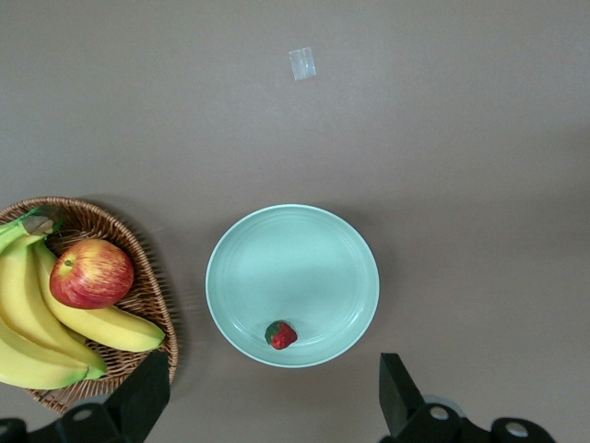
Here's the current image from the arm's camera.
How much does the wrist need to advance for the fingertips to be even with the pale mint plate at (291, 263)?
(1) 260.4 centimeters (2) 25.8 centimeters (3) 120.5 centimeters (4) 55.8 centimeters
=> (2)
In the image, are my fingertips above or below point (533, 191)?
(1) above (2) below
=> (2)
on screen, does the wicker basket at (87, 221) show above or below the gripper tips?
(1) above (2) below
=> (1)
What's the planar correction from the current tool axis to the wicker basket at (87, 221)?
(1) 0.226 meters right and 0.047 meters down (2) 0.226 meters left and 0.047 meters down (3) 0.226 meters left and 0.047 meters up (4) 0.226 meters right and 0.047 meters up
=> (3)
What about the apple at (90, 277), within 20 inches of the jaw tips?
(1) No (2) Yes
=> (2)
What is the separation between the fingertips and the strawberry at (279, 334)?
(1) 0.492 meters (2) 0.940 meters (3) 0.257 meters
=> (3)
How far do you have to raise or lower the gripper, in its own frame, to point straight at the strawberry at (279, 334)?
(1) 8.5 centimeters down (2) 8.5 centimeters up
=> (1)
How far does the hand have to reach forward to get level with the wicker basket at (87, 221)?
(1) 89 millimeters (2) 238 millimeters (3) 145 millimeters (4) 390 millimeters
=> (2)
